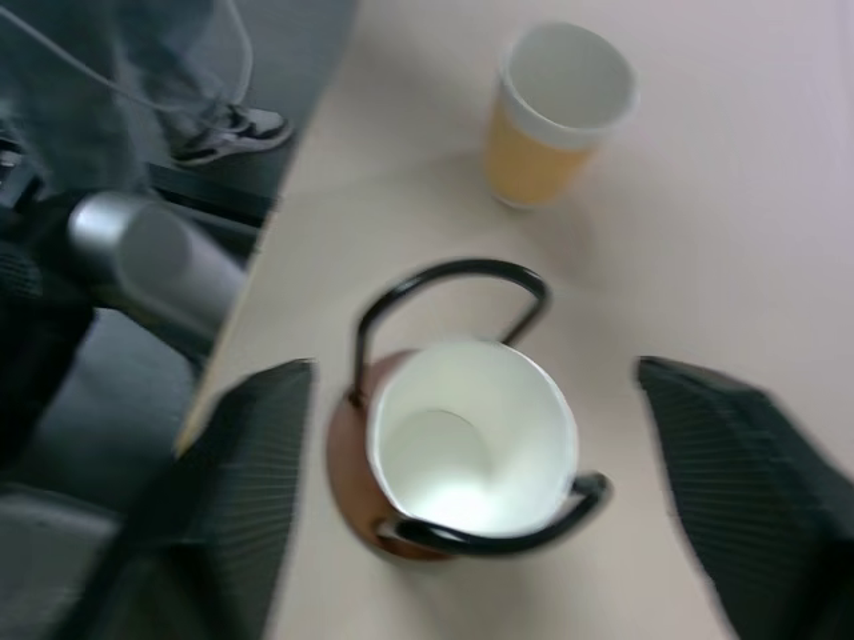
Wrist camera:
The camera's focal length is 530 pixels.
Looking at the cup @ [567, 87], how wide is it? Roughly 6.4 centimetres.
